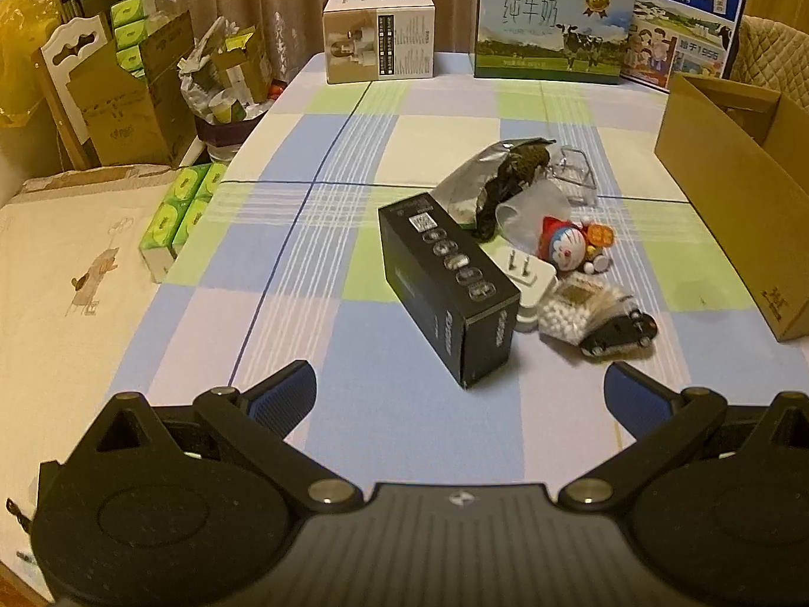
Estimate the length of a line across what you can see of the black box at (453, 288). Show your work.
Physical size ≈ 14.5 cm
Edges: (393, 202), (505, 362)
Size in pixels = √((505 - 393)² + (362 - 202)²) = 195 px
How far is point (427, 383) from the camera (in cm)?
31.3
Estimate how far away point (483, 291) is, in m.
0.274
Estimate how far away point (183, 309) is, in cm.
34.3
